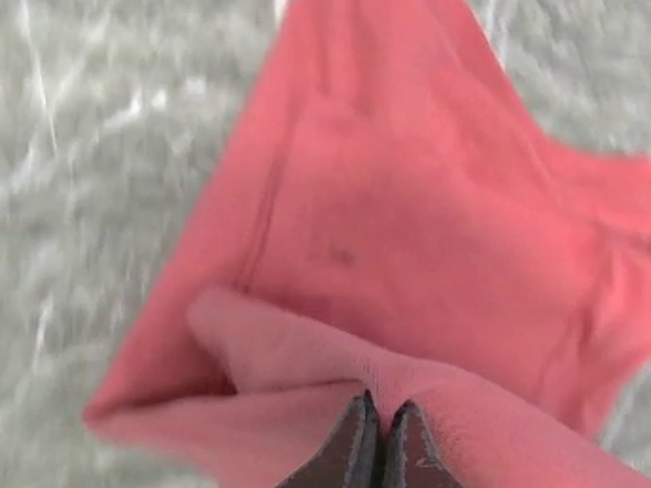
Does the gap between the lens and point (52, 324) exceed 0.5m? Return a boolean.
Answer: False
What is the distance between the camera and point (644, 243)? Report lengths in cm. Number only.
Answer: 38.5
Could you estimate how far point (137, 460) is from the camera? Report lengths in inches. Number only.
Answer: 12.0
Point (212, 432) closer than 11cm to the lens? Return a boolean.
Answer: False
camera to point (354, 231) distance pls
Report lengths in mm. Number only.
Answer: 326
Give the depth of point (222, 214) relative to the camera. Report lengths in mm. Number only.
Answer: 306
